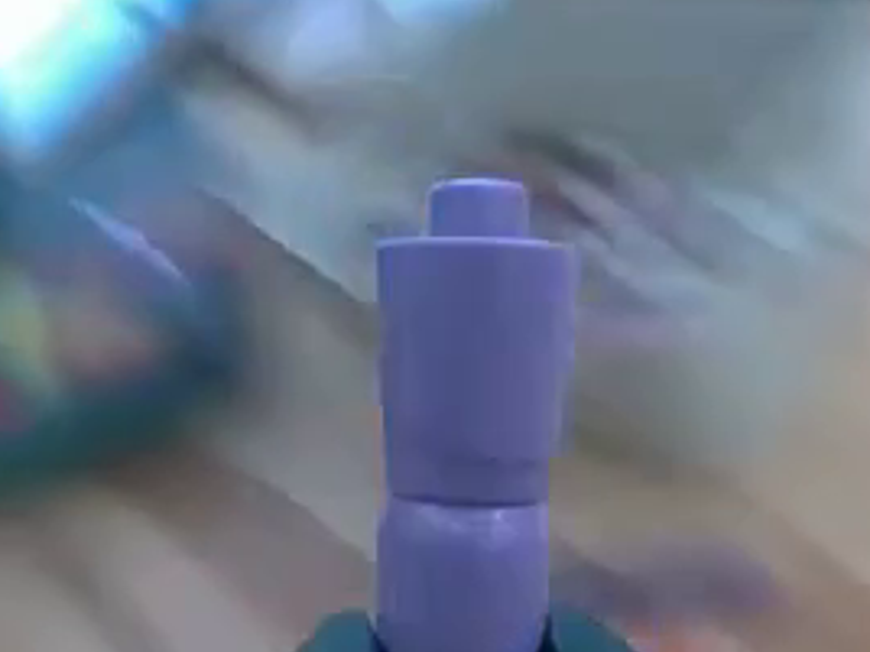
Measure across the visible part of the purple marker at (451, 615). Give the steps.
Real size ≈ 1.4 cm
Edges: (376, 615), (542, 617)
Size in pixels = √((542 − 376)² + (617 − 615)²) = 166 px
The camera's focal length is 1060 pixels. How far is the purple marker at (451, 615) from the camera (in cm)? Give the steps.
Distance = focal length × real size / size in pixels = 1060 × 1.4 / 166 = 8.9 cm
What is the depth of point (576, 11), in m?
0.381
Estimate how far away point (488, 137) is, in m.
0.453
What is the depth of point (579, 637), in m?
0.097
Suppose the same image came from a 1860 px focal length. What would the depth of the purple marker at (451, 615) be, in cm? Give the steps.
Distance = focal length × real size / size in pixels = 1860 × 1.4 / 166 = 15.7 cm
